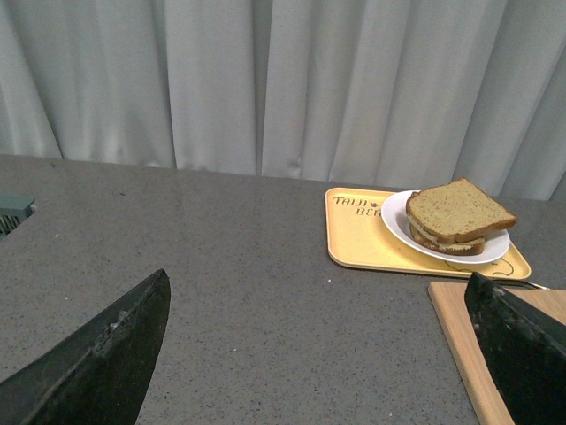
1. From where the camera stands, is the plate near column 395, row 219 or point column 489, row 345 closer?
point column 489, row 345
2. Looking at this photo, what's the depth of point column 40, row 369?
63 millimeters
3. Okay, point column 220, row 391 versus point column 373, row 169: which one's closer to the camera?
point column 220, row 391
